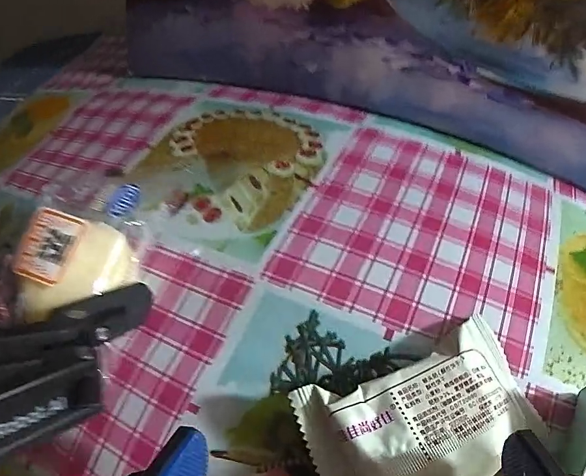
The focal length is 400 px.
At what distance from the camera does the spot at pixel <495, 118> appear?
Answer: 8.3 inches
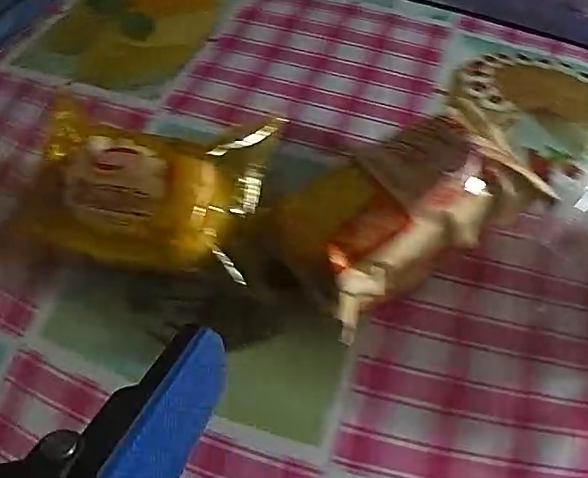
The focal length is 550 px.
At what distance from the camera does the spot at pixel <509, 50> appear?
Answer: 11.1 inches
